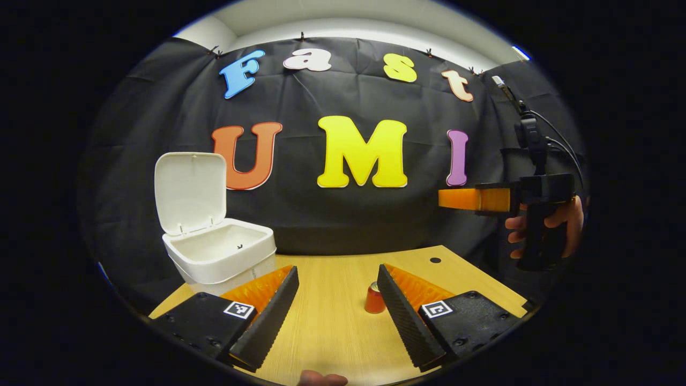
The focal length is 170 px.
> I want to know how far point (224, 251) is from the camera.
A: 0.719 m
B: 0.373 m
B
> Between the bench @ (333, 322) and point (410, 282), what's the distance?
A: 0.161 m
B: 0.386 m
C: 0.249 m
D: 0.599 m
B
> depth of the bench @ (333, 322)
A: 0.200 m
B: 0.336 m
B
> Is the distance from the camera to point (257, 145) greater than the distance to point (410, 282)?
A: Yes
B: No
A
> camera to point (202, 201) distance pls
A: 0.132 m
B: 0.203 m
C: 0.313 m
C
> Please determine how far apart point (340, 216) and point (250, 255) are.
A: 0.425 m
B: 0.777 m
A
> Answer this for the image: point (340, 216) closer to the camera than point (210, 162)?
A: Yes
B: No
B
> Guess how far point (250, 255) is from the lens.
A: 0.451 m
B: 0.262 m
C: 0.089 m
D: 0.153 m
B
